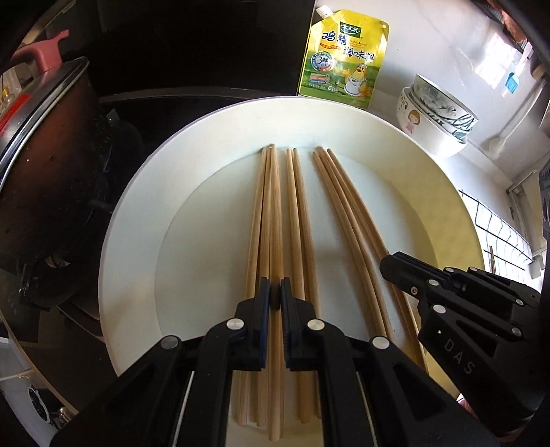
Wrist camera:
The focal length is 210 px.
Range to the spot at pixel <419, 255>? Use a full sentence.
Along the camera's viewing axis, the spot at pixel <419, 255> is 174 mm out.
Range to the spot at pixel <430, 124>? Use a full sentence.
Along the camera's viewing axis, the spot at pixel <430, 124> is 204 mm out.
Range to the spot at pixel <231, 230>? Use a full sentence.
Along the camera's viewing axis, the spot at pixel <231, 230> is 165 mm out.
Range to the spot at pixel <374, 240>? Use a full sentence.
Along the camera's viewing axis, the spot at pixel <374, 240> is 168 mm out.
Range to the spot at pixel <334, 284>? Use a full sentence.
Along the camera's viewing axis, the spot at pixel <334, 284> is 155 mm out.
Range to the spot at pixel <262, 389>? Use a full sentence.
Along the camera's viewing axis, the spot at pixel <262, 389> is 113 mm out.
What's the depth of the spot at pixel <108, 305> in this frame? Use a full sentence.
The camera depth at the spot at pixel <108, 305> is 82 mm.
what is distance between the spot at pixel <231, 230> and the spot at pixel <108, 305>
Use a full sentence.
The distance from the spot at pixel <231, 230> to the spot at pixel <108, 305> is 108 mm.
